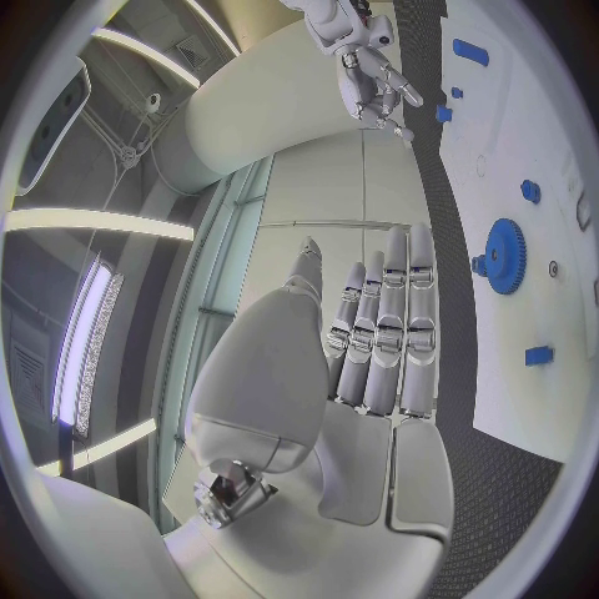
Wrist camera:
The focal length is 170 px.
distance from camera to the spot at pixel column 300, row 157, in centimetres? 154.2 centimetres
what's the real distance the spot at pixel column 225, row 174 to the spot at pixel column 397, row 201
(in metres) 1.750 metres
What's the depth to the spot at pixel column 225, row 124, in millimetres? 1108 millimetres
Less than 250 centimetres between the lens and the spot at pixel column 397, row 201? yes
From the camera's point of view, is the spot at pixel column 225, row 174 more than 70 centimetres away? yes
